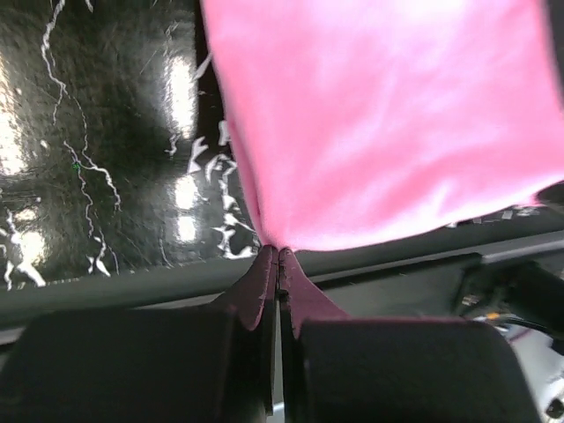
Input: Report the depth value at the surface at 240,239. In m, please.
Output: It's 0.238 m away.
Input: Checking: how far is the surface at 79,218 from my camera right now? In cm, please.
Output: 19.1 cm, roughly.
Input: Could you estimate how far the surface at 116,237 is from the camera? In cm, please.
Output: Looks like 20.3 cm.
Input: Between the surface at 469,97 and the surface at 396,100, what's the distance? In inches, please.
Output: Approximately 2.2 in.
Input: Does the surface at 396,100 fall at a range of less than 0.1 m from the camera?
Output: No
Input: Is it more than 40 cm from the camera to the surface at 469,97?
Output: No
